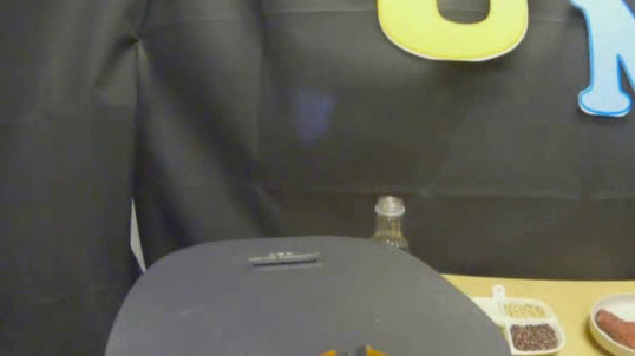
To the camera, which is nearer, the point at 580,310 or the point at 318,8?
the point at 580,310

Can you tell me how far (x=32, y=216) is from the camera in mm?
581

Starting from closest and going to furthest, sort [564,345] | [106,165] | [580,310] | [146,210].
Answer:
[564,345] → [580,310] → [106,165] → [146,210]

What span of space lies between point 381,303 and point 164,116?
2.512 ft

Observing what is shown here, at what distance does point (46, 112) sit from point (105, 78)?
17.0 cm

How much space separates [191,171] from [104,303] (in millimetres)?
412

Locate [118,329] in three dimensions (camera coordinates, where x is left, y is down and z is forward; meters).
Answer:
(0.115, 0.097, 0.177)

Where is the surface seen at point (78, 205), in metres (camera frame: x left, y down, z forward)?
(0.508, 0.067, 0.681)

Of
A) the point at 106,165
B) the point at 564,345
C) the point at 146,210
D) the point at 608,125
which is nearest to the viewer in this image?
the point at 564,345

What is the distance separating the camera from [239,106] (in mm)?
786

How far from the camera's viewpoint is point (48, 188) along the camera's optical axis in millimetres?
617

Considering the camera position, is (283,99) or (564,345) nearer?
(564,345)

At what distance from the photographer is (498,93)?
651 mm

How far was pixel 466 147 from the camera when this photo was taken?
0.686 meters

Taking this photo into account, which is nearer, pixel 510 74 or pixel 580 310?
pixel 580 310

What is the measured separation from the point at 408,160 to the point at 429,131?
7.7cm

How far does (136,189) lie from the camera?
0.856m

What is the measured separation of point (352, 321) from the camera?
0.196m

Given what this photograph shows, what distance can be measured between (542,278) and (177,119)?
0.908m

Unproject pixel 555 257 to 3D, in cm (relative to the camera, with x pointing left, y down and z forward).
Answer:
(-49.6, 19.5, 66.3)

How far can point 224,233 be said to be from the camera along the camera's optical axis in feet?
2.789

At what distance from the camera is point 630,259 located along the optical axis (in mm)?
598

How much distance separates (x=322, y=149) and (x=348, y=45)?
246 millimetres
